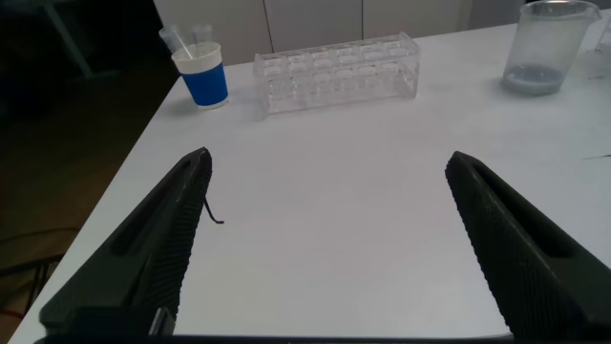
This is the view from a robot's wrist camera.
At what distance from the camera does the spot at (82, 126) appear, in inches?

90.8 in

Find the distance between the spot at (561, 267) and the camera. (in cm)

6.8 cm

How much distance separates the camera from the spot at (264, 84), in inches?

18.0 in

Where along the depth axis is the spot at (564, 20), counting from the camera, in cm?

36.2 cm

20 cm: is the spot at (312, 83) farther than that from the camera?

yes

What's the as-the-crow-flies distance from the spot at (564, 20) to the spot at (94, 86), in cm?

343.8 cm

